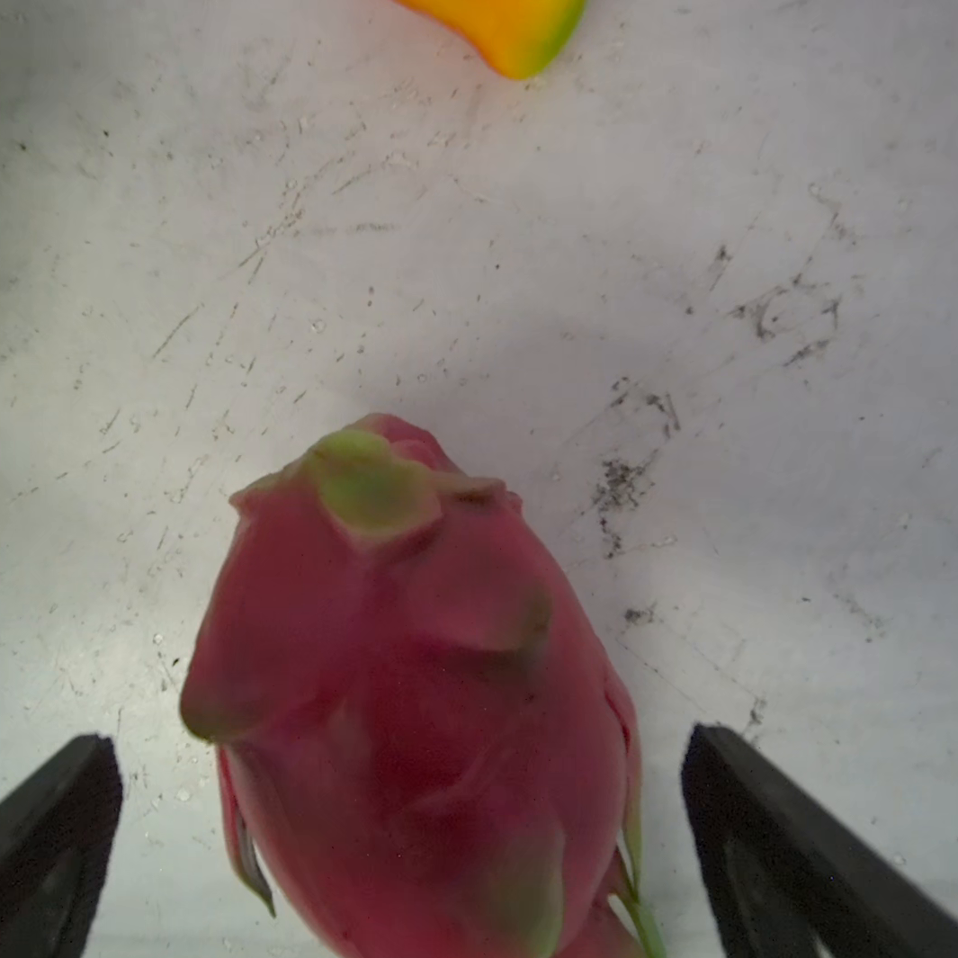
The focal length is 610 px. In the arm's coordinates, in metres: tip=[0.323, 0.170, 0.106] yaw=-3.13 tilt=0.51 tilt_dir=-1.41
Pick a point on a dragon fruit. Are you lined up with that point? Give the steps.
Dragon fruit: pixel (407, 697)
Spot straight below the gripper: (388, 755)
Error right in the image ~ 0.002 m
Error up in the image ~ 0.008 m
Image right, in the arm's axes = (cos(yaw), sin(yaw)) = (cos(-3.13), sin(-3.13)) = (-1.000, -0.012)
Image up, in the arm's axes = (-sin(yaw), cos(yaw)) = (0.012, -1.000)
Move = error right * image right + error up * image up = 0.002 * (-1.000, -0.012) + 0.008 * (0.012, -1.000) = (-0.002, -0.008) m
New position = tip + move = (0.323, 0.170) + (-0.002, -0.008) = (0.321, 0.162) m
Distance to move = sqrt((-0.002)**2 + (-0.008)**2) = 0.008 m
Lined up (within 0.02 m)? 0.008 < 0.02, so yes
